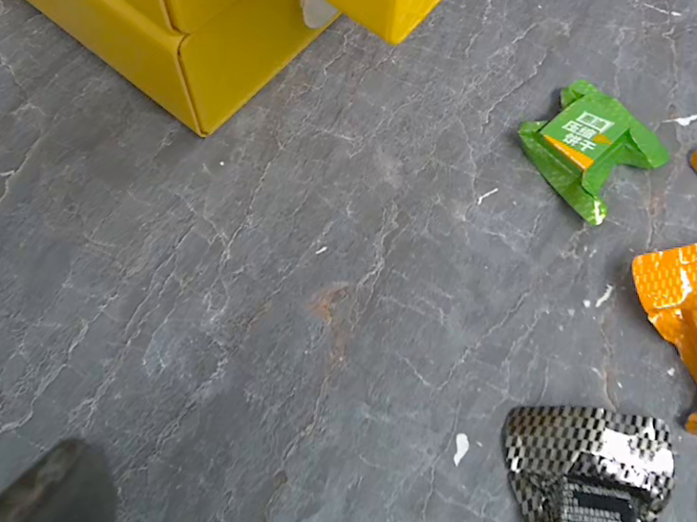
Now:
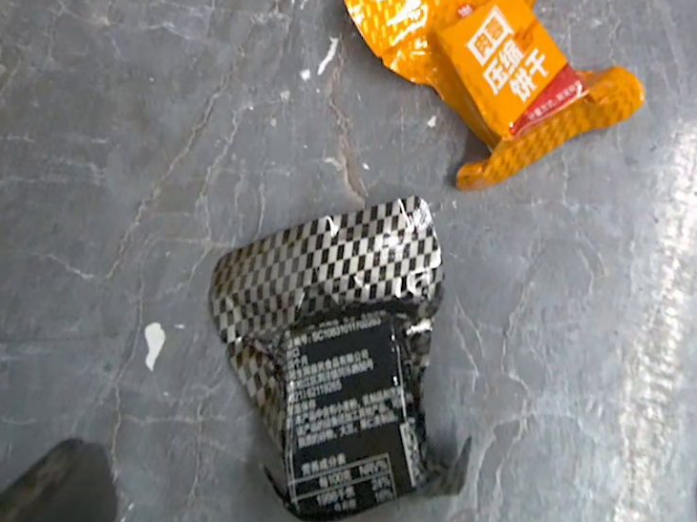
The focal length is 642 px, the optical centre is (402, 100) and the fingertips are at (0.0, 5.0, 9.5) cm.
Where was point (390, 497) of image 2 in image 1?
out of view
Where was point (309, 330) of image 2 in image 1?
[580, 483]
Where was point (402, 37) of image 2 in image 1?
[666, 306]
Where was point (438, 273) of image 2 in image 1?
[669, 483]
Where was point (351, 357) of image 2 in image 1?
[607, 513]
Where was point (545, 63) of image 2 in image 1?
out of view
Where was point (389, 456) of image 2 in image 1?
out of view
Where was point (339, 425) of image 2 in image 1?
out of view
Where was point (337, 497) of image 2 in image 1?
out of view
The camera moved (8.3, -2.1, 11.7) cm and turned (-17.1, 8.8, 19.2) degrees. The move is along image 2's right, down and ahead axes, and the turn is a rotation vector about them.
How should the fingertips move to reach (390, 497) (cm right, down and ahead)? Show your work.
Same point in image 1: out of view, so can't triangulate
Depth by eye ≈ 15.9 cm
Right of the camera ≈ -0.3 cm
Down from the camera ≈ 9.2 cm
Offset = (right, down, depth) - fingertips = (-0.3, 9.2, 15.9) - (0.0, 5.0, 9.5) = (-0.3, 4.2, 6.4) cm
Between the fingers? no
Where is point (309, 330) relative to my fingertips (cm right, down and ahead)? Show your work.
Same point in image 1: (580, 483)
Lens distortion: small
Corrected for the turn = (580, 483) rotated by (17.1, -8.8, -19.2) degrees = (535, 200)
Shift in x = 535 - 309 = 226 px
Pixels from centre = 535 - 402 = 133 px
Depth = (focal length · move right - pixels from centre · move ahead) / shift = (642 · 8.3 - 133 · 11.7) / 226 = (5328.6 - 1556.1) / 226 = 3772.5 / 226 = 16.7 cm
Right of the camera ≈ -2.4 cm
Down from the camera ≈ 5.6 cm
Offset = (right, down, depth) - fingertips = (-2.4, 5.6, 16.7) - (0.0, 5.0, 9.5) = (-2.4, 0.6, 7.2) cm
Between the fingers? no
